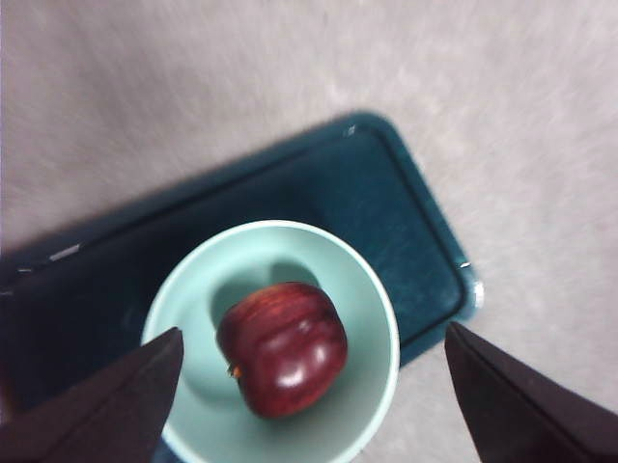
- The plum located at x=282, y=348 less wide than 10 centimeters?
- Yes.
